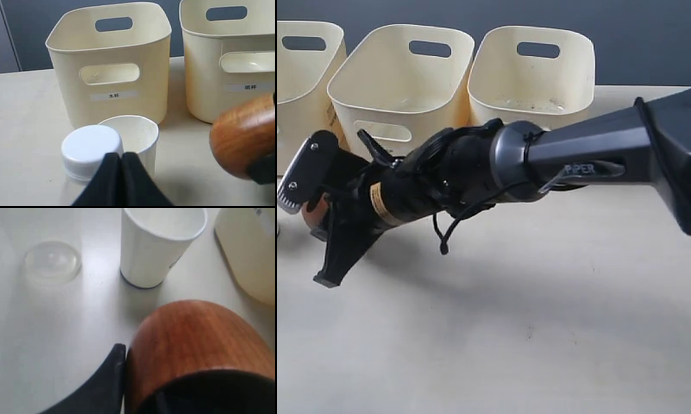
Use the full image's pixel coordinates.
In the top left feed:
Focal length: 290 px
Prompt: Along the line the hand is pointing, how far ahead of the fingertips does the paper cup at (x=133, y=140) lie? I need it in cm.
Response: 20.4 centimeters or so.

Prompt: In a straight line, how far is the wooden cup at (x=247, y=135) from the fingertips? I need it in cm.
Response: That's about 18.7 centimeters.

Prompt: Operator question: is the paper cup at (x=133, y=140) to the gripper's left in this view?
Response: no

